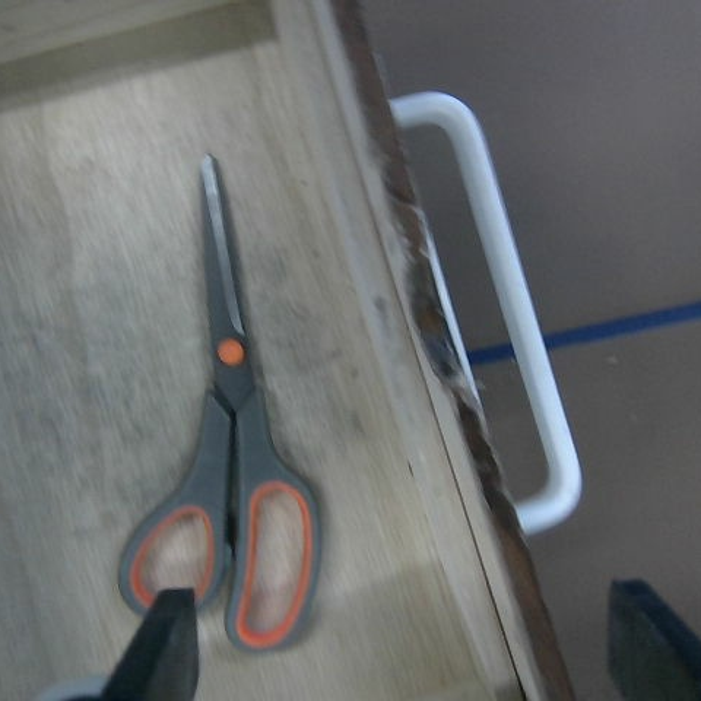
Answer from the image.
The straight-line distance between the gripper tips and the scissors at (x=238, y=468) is 12.1 cm.
